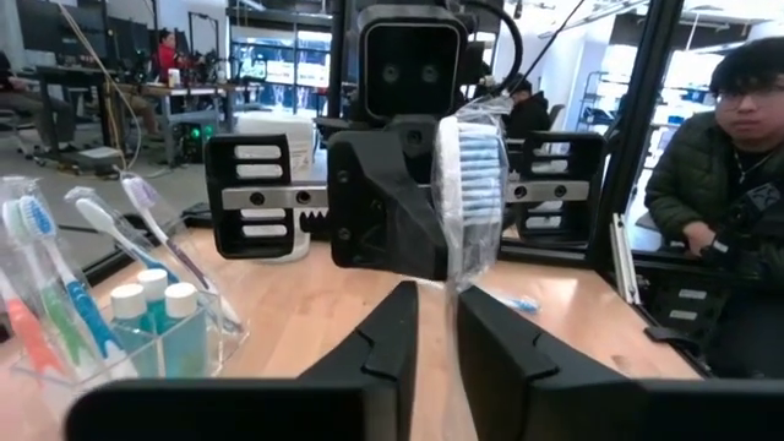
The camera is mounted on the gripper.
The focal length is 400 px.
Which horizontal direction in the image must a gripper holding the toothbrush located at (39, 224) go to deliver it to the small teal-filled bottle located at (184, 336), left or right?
right

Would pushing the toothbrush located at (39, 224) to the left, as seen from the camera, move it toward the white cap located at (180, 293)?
no

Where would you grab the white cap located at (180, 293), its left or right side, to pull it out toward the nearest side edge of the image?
left

